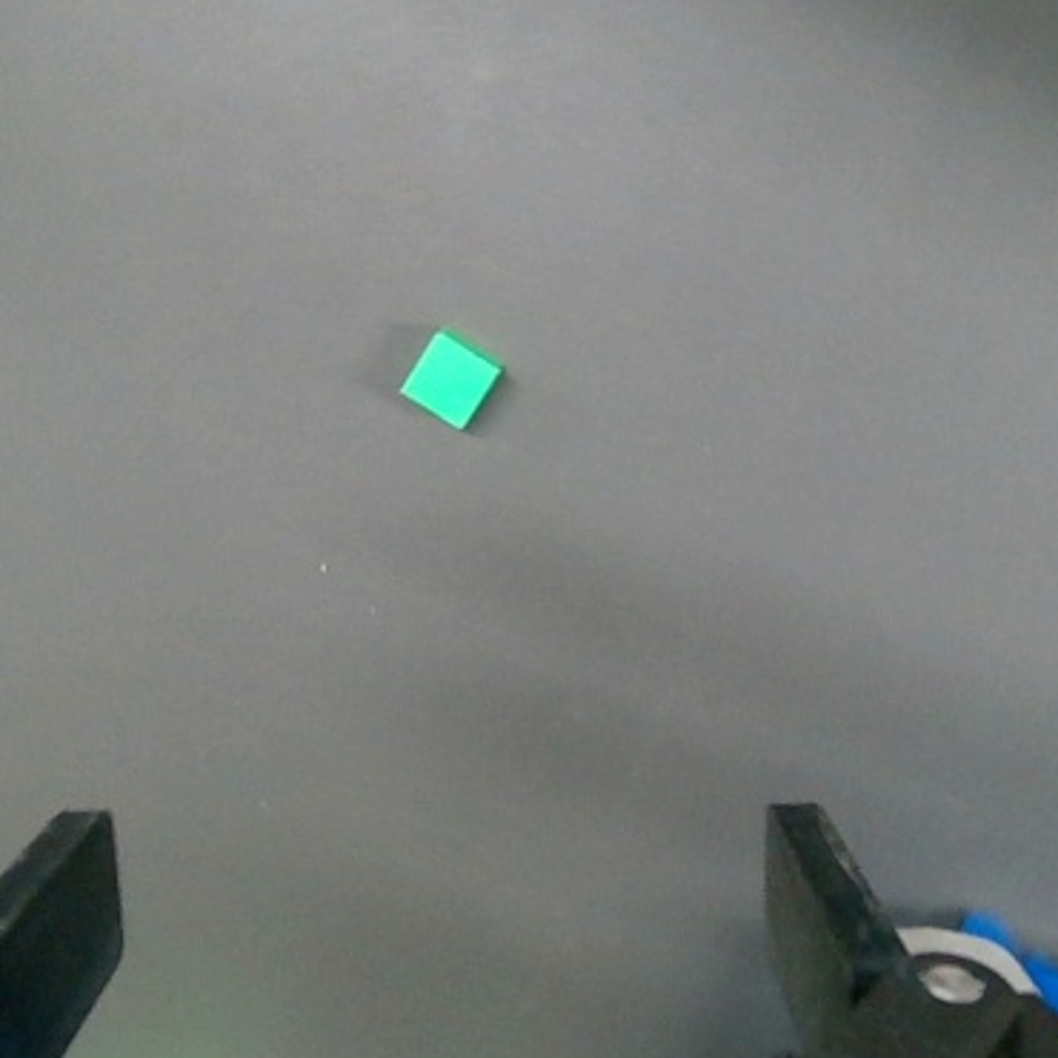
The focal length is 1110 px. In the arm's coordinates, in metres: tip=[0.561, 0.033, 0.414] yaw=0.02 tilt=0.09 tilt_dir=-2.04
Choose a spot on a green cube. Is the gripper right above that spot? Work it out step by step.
Green cube: pixel (453, 378)
Where the gripper would land: (530, 443)
Offset right in the picture ≈ -0.037 m
Offset up in the picture ≈ 0.036 m
Picture right, in the arm's axes = (cos(yaw), sin(yaw)) = (cos(0.02), sin(0.02)) = (1.000, 0.020)
Picture up, in the arm's axes = (-sin(yaw), cos(yaw)) = (-0.020, 1.000)
Move = offset right × picture right + offset up × picture up = -0.037 × (1.000, 0.020) + 0.036 × (-0.020, 1.000) = (-0.038, 0.035) m
New position = tip + move = (0.561, 0.033) + (-0.038, 0.035) = (0.523, 0.068) m
Length of the move = √((-0.038)² + 0.035²) = 0.052 m
Lined up (within 0.02 m)? 0.052 ≥ 0.02, so no
